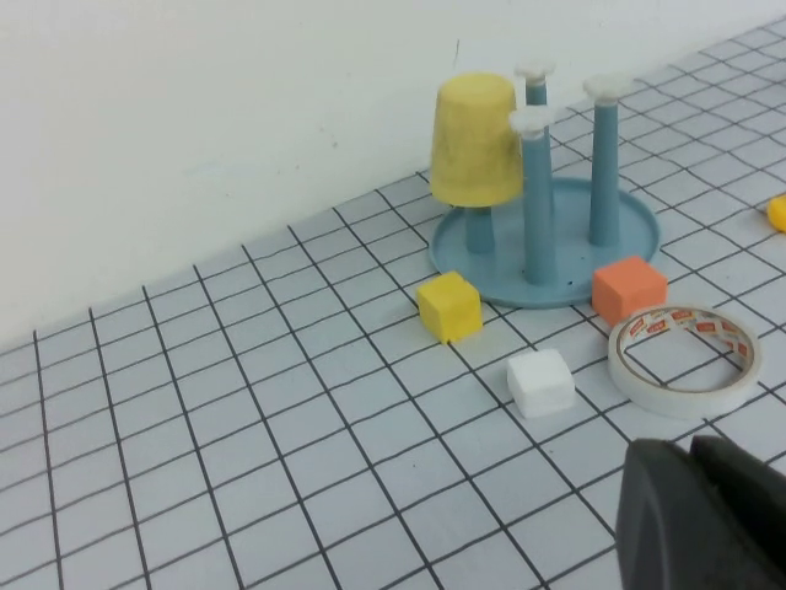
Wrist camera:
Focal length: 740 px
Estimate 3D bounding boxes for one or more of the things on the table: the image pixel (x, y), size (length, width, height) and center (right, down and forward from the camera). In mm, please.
- white cube: [540, 382]; [39, 30, 30]; [95, 60, 484] mm

